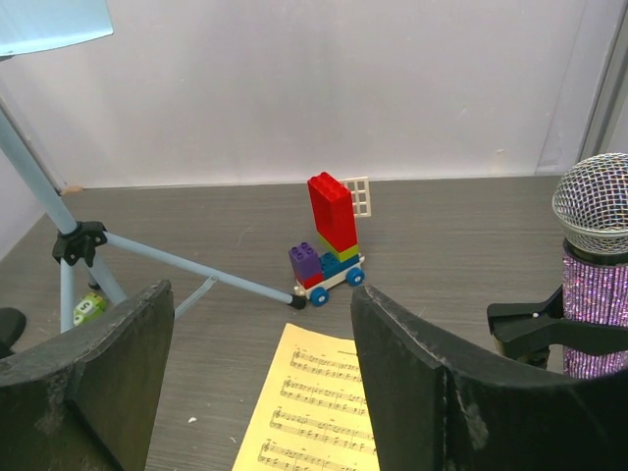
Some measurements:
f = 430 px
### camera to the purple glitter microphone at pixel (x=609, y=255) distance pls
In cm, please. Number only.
25.5

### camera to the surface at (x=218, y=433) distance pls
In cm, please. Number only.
51.1

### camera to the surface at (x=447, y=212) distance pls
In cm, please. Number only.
74.7

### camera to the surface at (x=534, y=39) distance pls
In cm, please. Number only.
66.6

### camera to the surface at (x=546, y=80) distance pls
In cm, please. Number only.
70.2

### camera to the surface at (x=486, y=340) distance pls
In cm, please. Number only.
55.8

